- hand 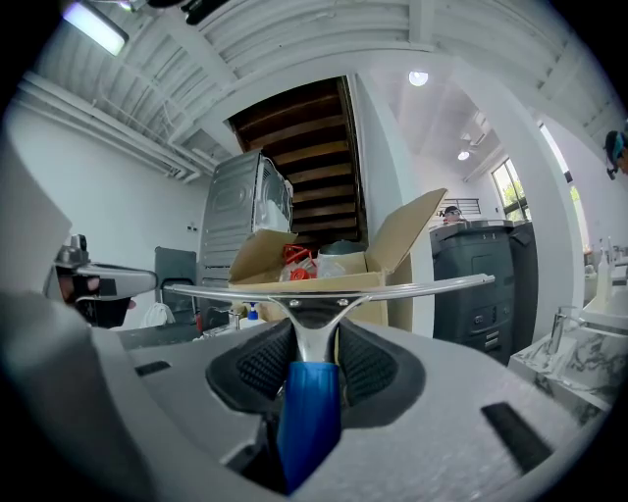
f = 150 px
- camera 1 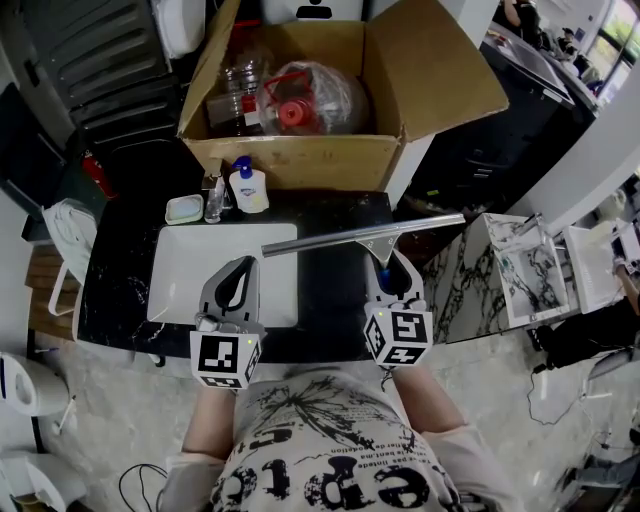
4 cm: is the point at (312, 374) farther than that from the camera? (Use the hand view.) Yes
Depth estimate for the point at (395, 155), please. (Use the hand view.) The point at (395, 155) sits about 59.0 cm away.
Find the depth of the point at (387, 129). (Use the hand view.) Estimated at 61.4 cm.
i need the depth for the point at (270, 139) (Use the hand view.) I'd say 143.7 cm.
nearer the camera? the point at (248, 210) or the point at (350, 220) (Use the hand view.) The point at (248, 210) is closest.
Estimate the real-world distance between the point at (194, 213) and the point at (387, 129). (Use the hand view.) 286.7 cm or so.
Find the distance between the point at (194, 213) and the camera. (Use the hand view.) It's 209.4 cm away.
